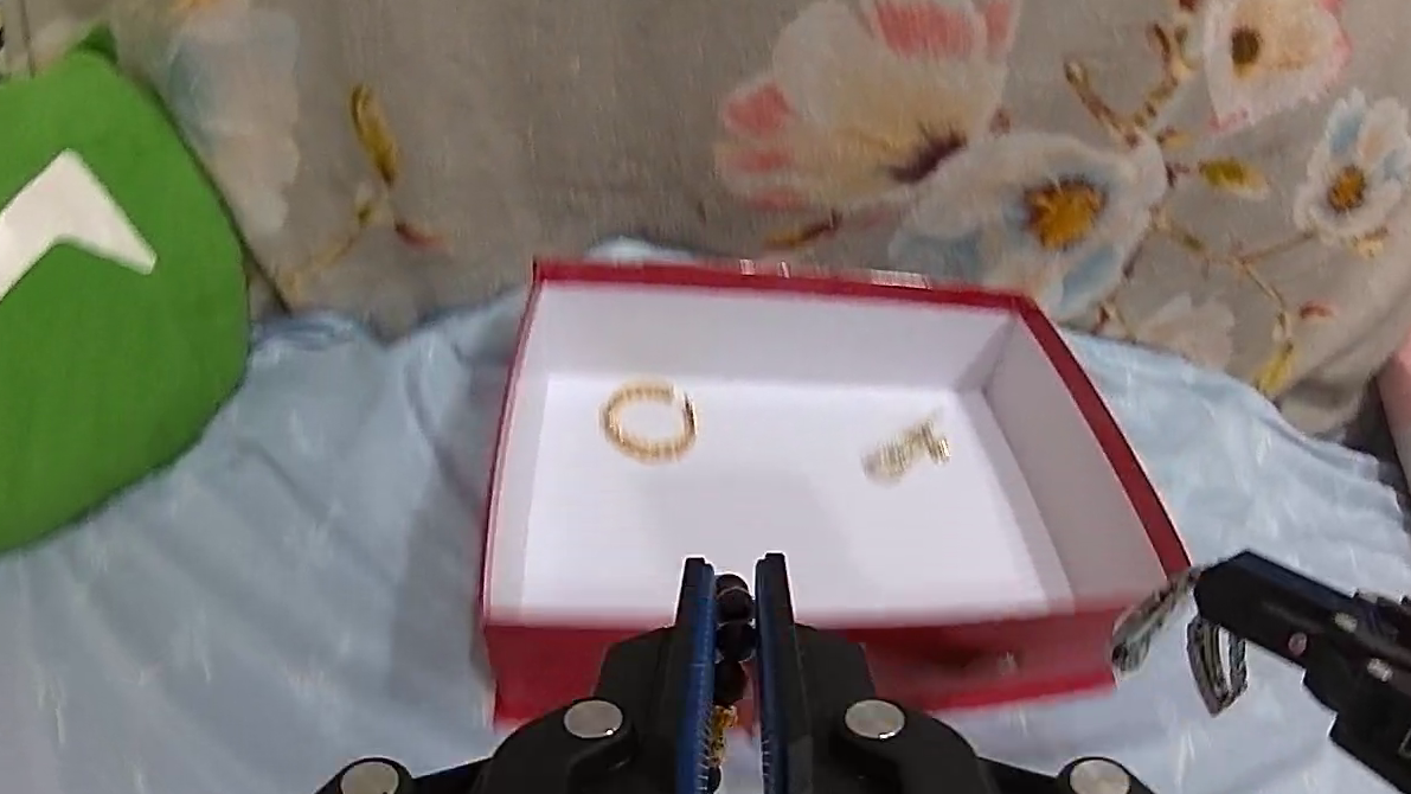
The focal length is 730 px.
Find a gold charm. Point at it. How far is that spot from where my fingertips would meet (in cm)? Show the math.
Where the fingertips would meet: at (731, 578), depth ≈ 13.1 cm
Gold charm: at (658, 449), depth ≈ 43.4 cm
Forward = object depth - fingertip depth = 43.4 - 13.1 = 30.3 cm
Right of the fingertips ≈ -4.5 cm
Down from the fingertips ≈ 0.2 cm
Straight-line distance = sqrt(forward^2 + right^2 + down^2) = sqrt(30.3^2 + (-4.5)^2 + 0.2^2) = 30.6 cm
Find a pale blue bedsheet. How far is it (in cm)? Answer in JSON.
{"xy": [177, 664], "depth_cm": 26.0}
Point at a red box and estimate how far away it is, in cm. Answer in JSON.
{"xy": [986, 572], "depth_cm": 39.7}
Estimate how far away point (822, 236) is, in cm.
49.8
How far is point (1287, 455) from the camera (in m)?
0.535
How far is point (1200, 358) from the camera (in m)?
0.605
